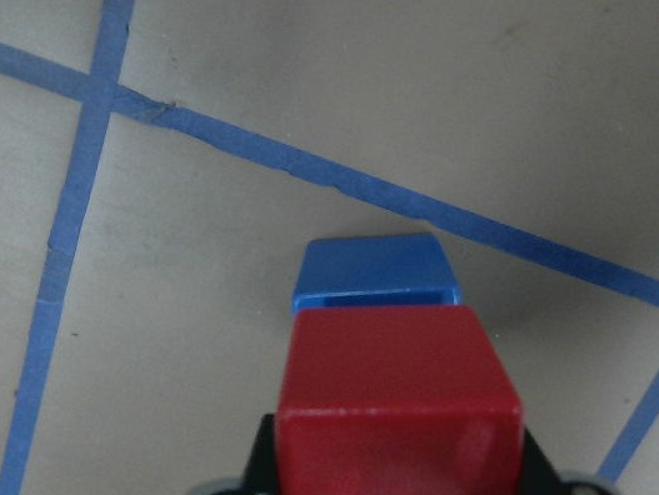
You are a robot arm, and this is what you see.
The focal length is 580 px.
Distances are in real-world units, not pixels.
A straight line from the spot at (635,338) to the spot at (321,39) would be 16.2 cm long.
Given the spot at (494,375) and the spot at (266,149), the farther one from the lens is the spot at (266,149).
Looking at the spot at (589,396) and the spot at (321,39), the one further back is the spot at (589,396).
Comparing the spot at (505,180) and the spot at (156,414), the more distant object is the spot at (156,414).
